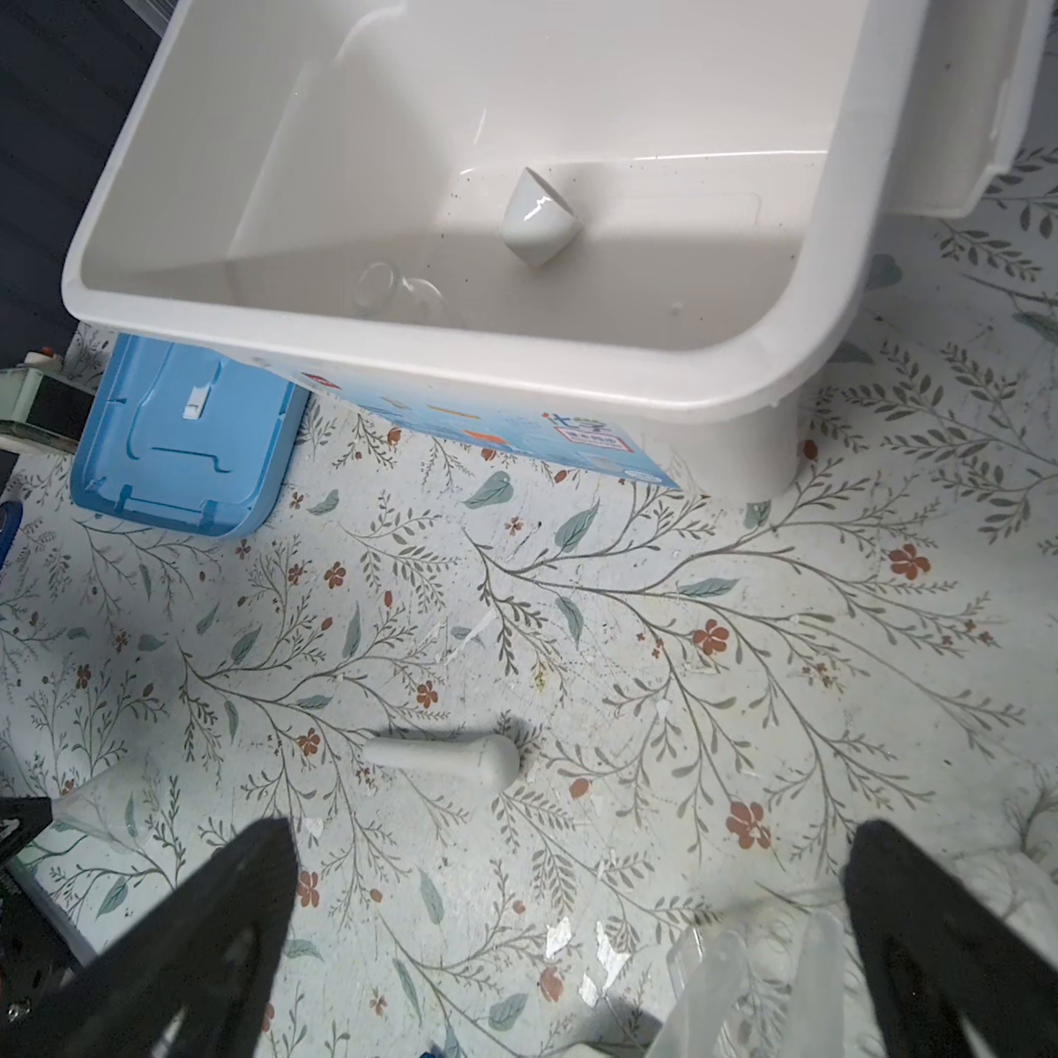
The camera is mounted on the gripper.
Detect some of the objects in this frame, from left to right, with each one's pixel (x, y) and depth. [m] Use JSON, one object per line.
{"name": "blue plastic lid", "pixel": [175, 436], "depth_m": 0.482}
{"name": "white pestle", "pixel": [492, 762], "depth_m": 0.287}
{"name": "small white cup", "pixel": [537, 224], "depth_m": 0.336}
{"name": "white plastic bin", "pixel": [624, 238], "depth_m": 0.353}

